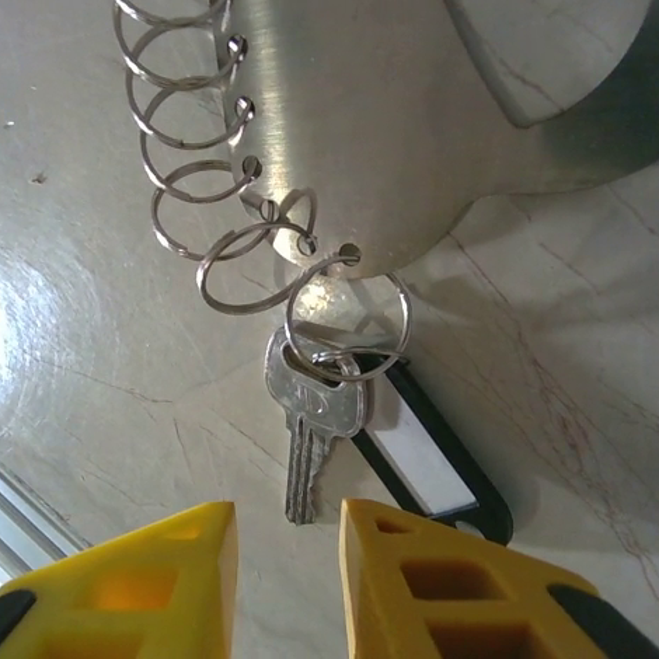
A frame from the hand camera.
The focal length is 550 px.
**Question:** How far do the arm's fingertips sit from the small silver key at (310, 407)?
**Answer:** 3.3 cm.

